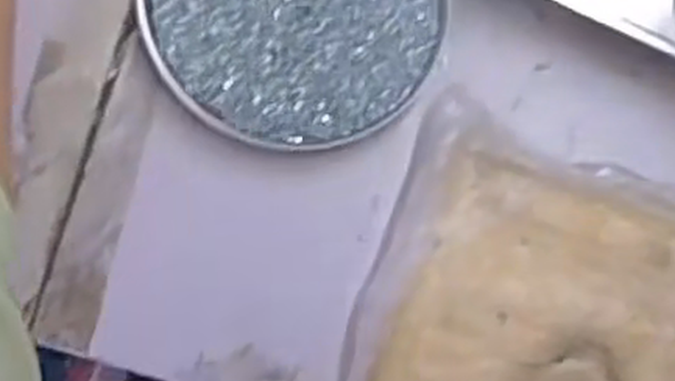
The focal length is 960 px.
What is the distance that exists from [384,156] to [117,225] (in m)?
0.129

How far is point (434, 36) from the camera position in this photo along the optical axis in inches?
18.05

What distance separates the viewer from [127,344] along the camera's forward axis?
47.4 cm

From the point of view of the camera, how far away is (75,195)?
0.480 m

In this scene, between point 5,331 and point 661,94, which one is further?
point 661,94

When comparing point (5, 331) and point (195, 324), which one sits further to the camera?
point (195, 324)

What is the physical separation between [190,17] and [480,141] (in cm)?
14.2

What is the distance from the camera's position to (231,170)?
0.478 metres

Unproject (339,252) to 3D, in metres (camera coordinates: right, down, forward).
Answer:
(0.002, 0.030, 0.475)

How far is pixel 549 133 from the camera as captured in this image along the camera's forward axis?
47.3 centimetres

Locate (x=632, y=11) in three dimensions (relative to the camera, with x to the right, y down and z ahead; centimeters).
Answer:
(13.9, -8.5, 44.9)

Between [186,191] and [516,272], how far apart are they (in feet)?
0.531

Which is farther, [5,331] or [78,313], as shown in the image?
[78,313]

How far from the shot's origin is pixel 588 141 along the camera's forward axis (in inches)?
18.62

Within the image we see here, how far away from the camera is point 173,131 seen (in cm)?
48.0

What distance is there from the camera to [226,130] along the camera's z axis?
0.462m

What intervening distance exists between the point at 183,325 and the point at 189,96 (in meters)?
0.108

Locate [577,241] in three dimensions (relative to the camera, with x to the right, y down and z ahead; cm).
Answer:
(11.2, 2.3, 44.1)

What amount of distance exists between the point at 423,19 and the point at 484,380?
0.172 meters

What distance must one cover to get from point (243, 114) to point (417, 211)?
92mm

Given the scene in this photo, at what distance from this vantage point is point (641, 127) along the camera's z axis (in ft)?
1.535
